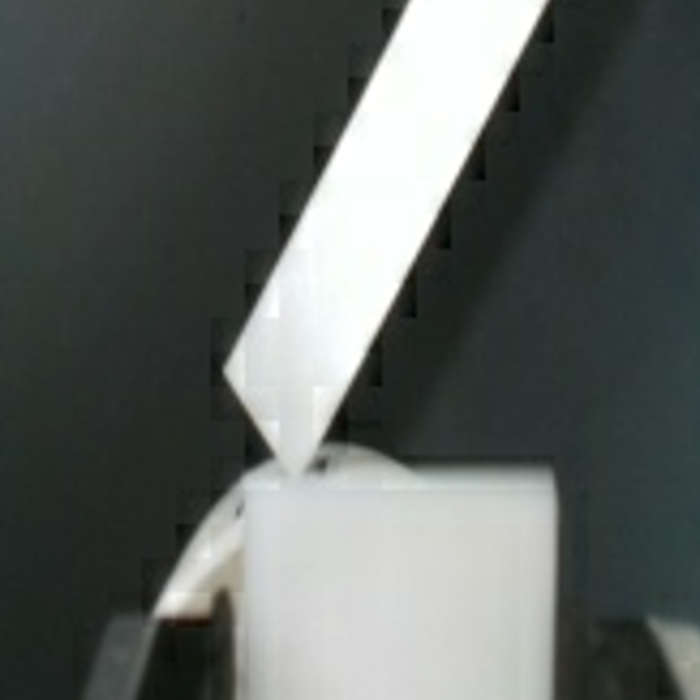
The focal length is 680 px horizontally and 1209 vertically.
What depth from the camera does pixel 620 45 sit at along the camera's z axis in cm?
16.2

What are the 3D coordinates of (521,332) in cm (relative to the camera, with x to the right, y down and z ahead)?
(4.2, -0.2, 16.6)

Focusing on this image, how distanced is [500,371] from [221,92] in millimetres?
79

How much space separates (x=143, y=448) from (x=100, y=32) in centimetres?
5.9

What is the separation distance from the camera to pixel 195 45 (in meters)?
0.165

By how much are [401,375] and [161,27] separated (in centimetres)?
7.6

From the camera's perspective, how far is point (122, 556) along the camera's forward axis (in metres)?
0.171

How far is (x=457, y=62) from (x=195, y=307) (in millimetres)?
74

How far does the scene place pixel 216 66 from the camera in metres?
0.165

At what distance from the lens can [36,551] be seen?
0.564 ft

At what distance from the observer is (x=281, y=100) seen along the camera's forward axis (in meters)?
0.165

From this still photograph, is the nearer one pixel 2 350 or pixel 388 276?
pixel 388 276

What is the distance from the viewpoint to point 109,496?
171 mm

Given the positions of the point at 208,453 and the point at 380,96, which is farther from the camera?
the point at 208,453

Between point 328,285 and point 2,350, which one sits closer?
point 328,285

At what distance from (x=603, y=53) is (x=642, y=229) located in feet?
0.084

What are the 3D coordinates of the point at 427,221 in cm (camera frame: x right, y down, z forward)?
(1.5, -1.4, 13.5)

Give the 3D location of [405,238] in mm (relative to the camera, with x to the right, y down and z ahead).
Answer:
(11, -13, 135)

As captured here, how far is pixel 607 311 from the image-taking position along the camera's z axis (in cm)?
16.5

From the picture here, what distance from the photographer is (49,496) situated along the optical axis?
0.562 feet
